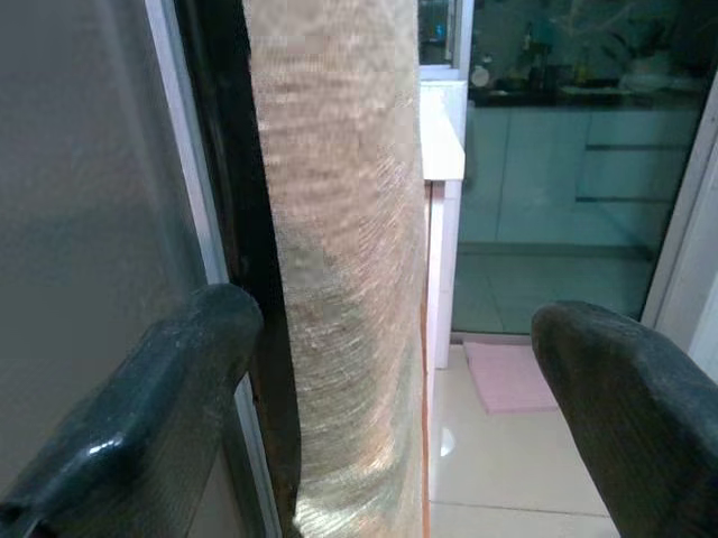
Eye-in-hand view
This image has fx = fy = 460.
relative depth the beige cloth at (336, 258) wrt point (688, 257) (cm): -99.8
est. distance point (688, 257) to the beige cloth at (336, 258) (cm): 127.5
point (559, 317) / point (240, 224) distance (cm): 6.6
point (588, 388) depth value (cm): 7.9
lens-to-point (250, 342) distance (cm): 9.0
